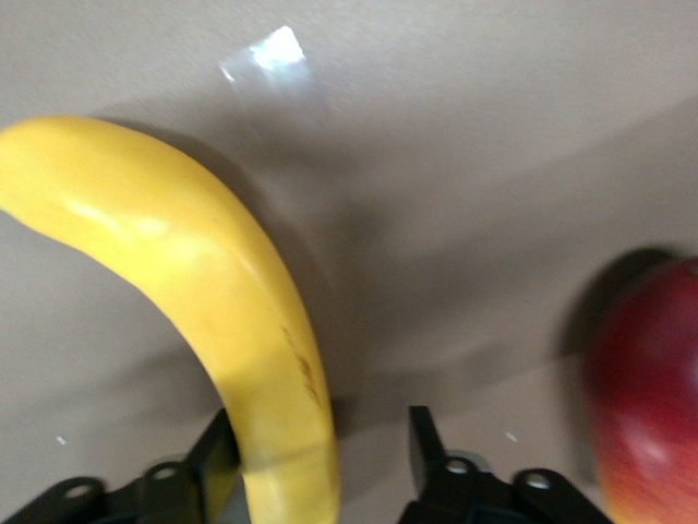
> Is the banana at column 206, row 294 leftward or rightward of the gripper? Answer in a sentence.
The side of the gripper that the banana at column 206, row 294 is on is the left.
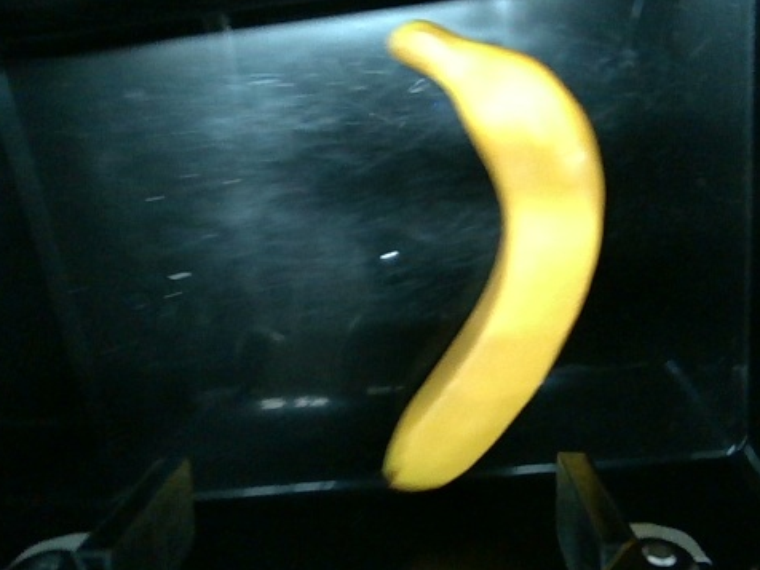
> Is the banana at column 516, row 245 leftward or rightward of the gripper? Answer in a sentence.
The side of the gripper that the banana at column 516, row 245 is on is the right.
